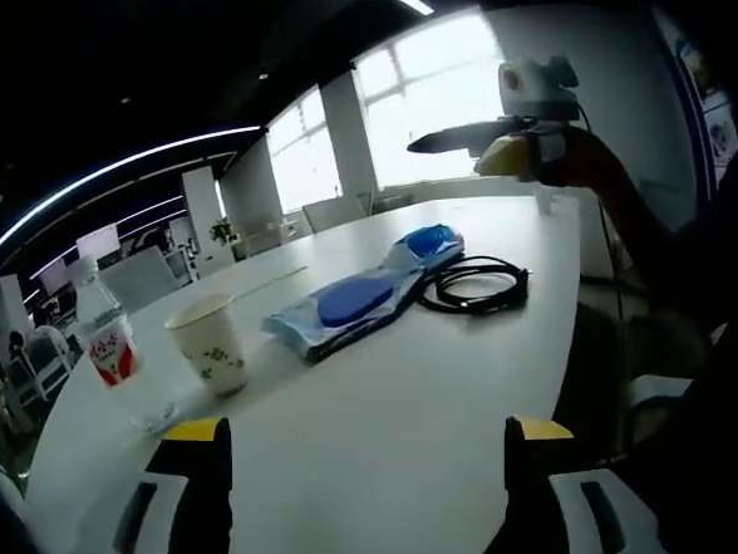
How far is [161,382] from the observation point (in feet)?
0.810

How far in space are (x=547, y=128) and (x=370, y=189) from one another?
10.273 feet

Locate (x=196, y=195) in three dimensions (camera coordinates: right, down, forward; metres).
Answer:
(-3.741, -1.847, 4.718)

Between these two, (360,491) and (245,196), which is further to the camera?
(245,196)

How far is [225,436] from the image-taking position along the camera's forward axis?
0.263 ft

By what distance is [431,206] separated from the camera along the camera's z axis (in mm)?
1442

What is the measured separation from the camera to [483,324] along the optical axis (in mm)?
242

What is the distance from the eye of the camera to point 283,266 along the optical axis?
2.355 feet

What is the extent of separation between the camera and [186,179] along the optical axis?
450.5 centimetres

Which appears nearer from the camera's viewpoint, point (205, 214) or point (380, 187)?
point (380, 187)

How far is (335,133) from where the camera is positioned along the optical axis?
3.162m

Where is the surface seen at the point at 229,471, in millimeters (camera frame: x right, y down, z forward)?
(-51, 68, 66)

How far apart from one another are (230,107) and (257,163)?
1681 mm

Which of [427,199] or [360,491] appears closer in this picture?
[360,491]

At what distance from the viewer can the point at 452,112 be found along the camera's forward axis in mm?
2120

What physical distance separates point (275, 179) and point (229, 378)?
4.983 metres

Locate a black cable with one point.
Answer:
(473,284)

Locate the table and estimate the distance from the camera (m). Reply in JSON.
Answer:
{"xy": [392, 444], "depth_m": 0.139}

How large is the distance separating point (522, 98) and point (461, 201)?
4.437ft
